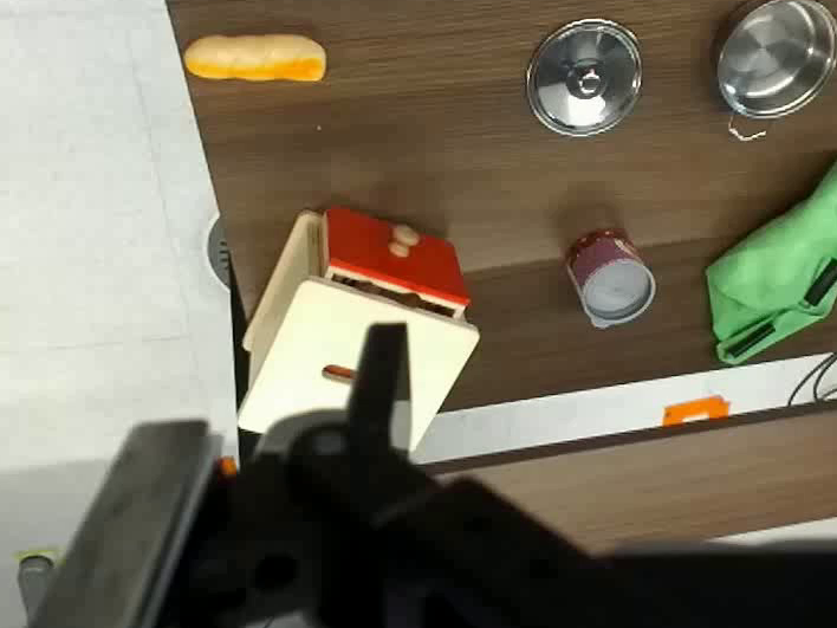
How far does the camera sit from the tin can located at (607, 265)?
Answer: about 76.6cm
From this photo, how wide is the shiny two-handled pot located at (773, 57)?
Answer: about 10.6cm
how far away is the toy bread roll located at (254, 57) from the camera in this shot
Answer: about 65.3cm
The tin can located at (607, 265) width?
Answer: about 6.6cm
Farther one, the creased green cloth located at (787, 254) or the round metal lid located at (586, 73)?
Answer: the creased green cloth
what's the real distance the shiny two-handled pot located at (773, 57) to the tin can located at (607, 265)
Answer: about 22.3cm
